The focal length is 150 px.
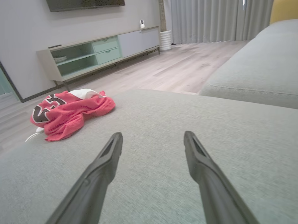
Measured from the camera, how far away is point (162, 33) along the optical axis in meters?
3.192

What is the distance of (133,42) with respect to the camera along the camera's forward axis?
2577mm

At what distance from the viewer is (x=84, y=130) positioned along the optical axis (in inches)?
12.67

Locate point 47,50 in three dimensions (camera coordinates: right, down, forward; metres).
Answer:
(-1.112, -0.673, 1.716)

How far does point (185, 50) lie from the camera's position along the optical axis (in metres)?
3.089

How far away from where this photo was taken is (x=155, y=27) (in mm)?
2905

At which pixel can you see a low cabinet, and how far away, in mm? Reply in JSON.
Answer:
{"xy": [98, 54], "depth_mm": 2167}

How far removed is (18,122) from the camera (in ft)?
4.595

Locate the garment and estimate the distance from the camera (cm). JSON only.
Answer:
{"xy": [70, 113], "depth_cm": 34.2}

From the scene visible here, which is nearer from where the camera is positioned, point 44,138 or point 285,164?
point 285,164

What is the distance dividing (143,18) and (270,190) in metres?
3.466

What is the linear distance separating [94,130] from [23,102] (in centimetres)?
217.0

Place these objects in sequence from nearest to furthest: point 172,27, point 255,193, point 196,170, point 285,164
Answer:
point 196,170 < point 255,193 < point 285,164 < point 172,27

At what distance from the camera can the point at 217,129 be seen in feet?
0.788

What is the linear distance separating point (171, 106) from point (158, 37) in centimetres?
305.3

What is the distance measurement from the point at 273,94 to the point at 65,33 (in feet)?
8.084

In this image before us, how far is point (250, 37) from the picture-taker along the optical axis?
9.830 ft

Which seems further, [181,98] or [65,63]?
[65,63]

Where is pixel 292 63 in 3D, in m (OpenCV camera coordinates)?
(0.466, -0.159, 0.485)
